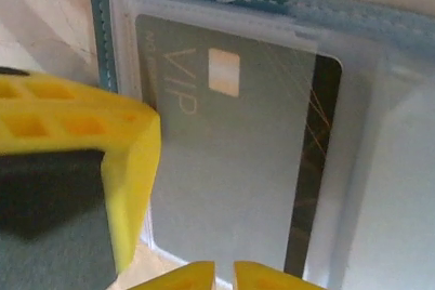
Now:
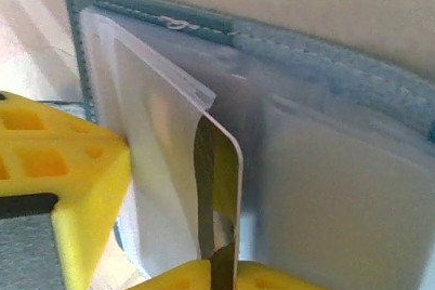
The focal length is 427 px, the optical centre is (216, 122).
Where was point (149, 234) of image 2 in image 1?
[166, 209]
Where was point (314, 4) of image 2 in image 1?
out of view
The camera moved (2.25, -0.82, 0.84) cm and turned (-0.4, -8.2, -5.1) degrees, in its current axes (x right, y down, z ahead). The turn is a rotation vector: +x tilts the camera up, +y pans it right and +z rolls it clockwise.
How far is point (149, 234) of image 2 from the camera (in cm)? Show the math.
In image 1: (166, 209)
Lens distortion: small
Corrected for the turn = (166, 209) rotated by (0.4, 8.2, 5.1) degrees = (220, 203)
Parallax in x = 220 - 149 = 71 px
Pixels from centre = 220 - 216 = 4 px
Depth = (focal length * move right - pixels from centre * move ahead) / parallax = (427 * 2.25 - 4 * 0.84) / 71 = (960.75 - 3.36) / 71 = 957.39 / 71 = 13.5 cm
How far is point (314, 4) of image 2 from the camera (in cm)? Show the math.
In image 1: out of view, so can't triangulate
Depth ~ 7.3 cm
